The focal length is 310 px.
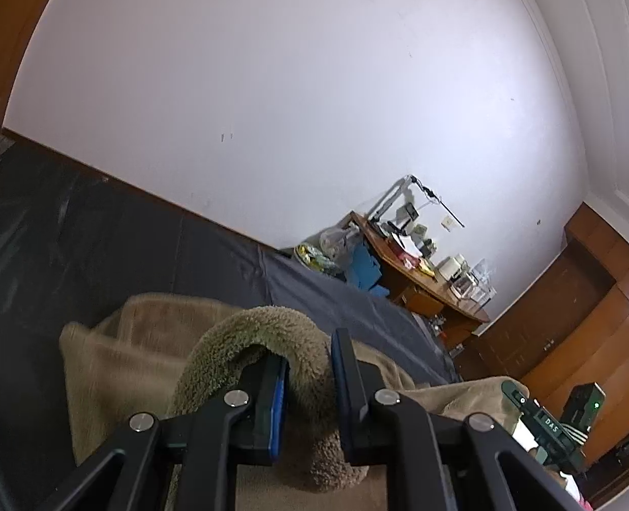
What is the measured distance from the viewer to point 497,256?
2850 millimetres

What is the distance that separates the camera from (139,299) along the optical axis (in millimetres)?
271

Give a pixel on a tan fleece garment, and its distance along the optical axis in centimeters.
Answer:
[132, 367], 21.2 centimeters

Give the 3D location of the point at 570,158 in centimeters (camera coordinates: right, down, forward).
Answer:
(264.6, -99.2, 229.2)

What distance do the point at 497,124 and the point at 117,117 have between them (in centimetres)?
237.3

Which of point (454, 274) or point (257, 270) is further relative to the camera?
point (454, 274)

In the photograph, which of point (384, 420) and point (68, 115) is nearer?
point (384, 420)

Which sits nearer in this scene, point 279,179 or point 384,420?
point 384,420

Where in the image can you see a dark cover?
[10,240]

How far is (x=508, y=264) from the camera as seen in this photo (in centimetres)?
302.9

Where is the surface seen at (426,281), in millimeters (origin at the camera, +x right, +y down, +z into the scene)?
(730, 172, 1934)

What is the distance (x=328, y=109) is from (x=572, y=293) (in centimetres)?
391.1

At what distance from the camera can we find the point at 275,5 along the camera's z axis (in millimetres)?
1096

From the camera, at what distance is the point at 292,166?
65.22 inches

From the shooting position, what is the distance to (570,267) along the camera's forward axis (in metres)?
3.187

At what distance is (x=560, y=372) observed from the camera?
97.51 inches

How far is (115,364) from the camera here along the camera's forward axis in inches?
7.78

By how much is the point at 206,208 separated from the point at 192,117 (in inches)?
20.50

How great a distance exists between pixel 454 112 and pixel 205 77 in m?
1.473
